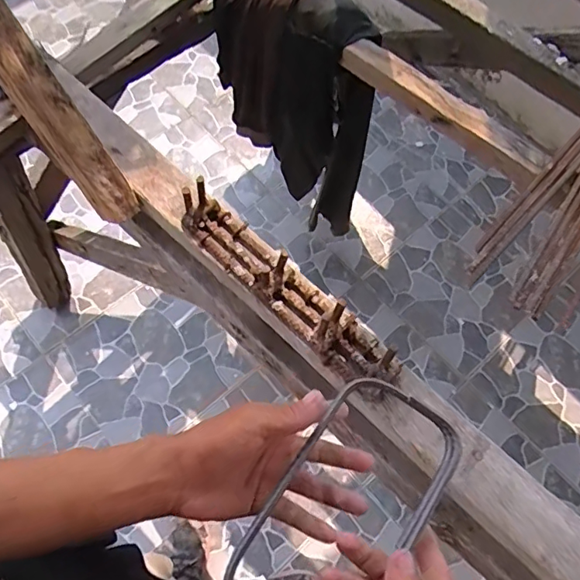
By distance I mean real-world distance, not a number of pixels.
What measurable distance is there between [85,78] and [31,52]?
314mm

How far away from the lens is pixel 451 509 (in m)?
0.641

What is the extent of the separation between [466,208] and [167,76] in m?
1.079

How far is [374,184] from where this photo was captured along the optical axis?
5.498ft

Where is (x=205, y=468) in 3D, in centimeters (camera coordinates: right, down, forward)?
(-6.3, 13.3, 39.4)

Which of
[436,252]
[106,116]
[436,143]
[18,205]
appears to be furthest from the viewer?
[436,143]

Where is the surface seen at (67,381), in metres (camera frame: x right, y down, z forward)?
(-0.596, 0.246, 1.416)

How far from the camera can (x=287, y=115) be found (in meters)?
1.013

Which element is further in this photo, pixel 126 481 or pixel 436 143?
pixel 436 143

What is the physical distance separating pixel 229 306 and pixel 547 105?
5.002ft

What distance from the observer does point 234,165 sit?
5.573 feet

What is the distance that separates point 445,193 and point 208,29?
3.077 ft

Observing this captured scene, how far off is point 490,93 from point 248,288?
148.5cm

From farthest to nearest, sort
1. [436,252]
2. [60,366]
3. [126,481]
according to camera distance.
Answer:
[436,252]
[60,366]
[126,481]

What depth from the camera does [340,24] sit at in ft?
2.728

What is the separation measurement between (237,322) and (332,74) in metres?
0.487

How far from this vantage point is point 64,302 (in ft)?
4.991

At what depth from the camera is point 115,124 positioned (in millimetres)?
740

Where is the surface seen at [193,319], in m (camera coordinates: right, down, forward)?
(-0.266, 0.082, 1.460)

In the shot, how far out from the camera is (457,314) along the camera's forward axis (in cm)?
152.8

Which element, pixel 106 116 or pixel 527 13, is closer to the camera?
pixel 106 116

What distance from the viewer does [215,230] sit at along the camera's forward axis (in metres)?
0.685

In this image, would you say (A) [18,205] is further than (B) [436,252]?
No
